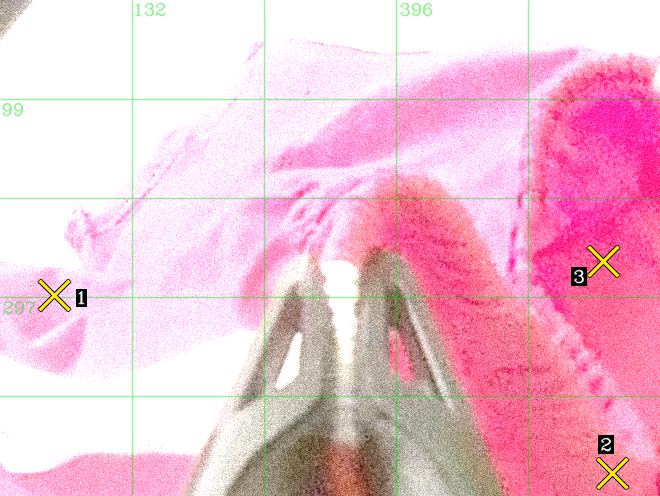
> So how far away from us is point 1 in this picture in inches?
Approximately 8.3 in.
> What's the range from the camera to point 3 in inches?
Its depth is about 6.9 in.
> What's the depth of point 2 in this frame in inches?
5.2 in.
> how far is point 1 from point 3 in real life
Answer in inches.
~5.3 in
